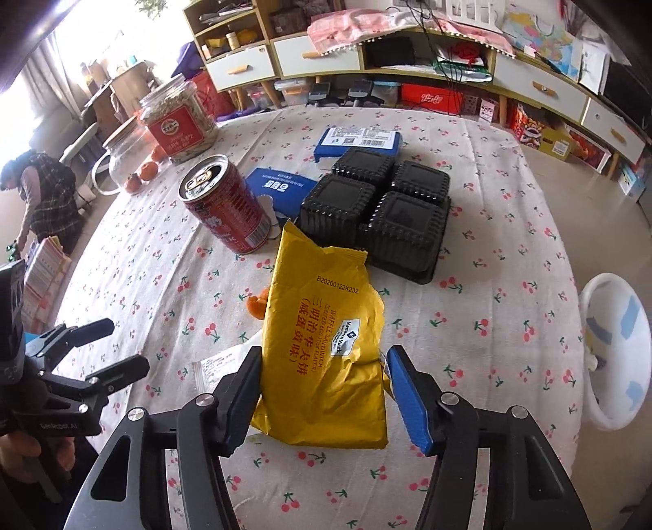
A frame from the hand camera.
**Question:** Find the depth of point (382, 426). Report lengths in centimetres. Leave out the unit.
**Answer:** 10.3

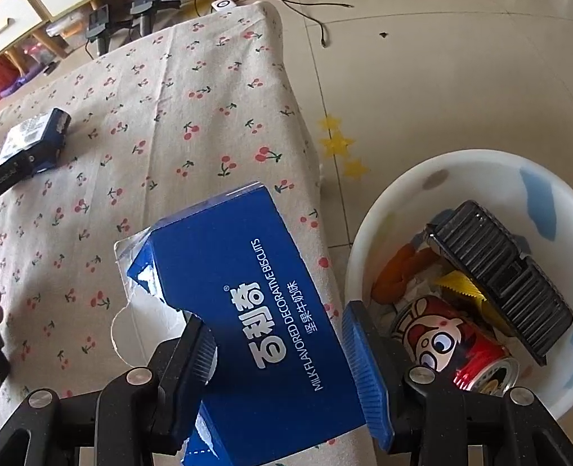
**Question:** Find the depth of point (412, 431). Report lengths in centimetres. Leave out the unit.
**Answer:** 6.3

